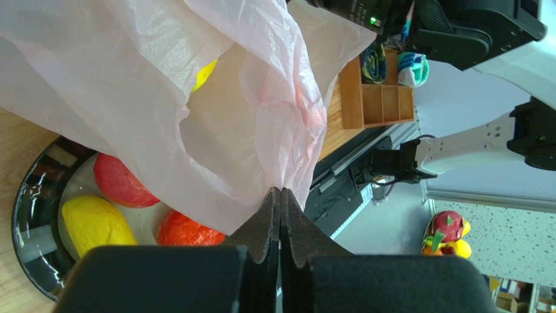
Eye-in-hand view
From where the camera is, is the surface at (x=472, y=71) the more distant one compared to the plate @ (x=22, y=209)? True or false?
true
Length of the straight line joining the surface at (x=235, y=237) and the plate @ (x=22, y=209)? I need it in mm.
It's about 268 mm.
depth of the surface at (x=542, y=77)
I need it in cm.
It's about 24.0 cm away.
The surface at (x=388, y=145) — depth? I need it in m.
Roughly 0.729 m from the viewpoint.
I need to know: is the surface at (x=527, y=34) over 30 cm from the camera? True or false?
false
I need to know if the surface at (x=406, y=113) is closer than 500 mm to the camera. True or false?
false
